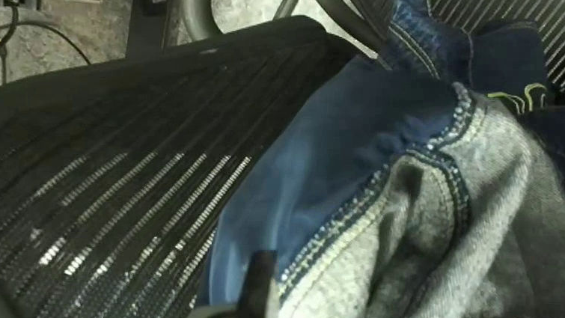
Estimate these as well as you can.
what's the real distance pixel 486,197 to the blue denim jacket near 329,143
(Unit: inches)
2.5 inches
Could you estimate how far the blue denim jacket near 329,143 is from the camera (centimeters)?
22.0 centimeters
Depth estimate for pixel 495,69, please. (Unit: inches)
17.3 inches
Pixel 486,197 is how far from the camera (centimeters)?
20.7 centimeters
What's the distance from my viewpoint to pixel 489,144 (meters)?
0.203 meters
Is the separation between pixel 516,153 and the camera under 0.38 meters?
Yes
